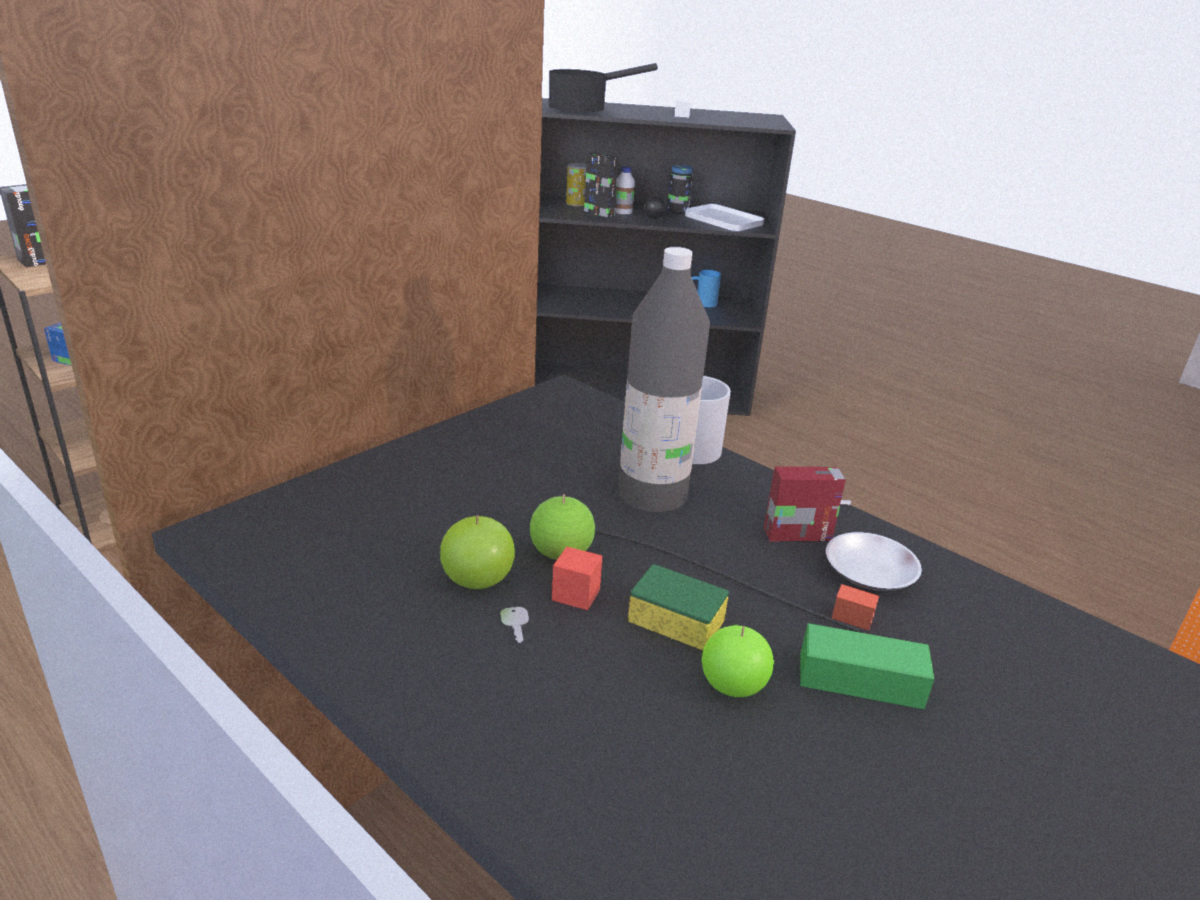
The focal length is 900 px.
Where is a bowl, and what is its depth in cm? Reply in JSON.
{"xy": [873, 561], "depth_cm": 102.3}
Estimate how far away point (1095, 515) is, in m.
2.55
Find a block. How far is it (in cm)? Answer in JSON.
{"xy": [855, 607], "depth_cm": 91.8}
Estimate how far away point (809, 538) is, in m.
1.05
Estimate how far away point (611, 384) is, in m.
3.09
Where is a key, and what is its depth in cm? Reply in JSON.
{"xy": [515, 621], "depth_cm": 89.6}
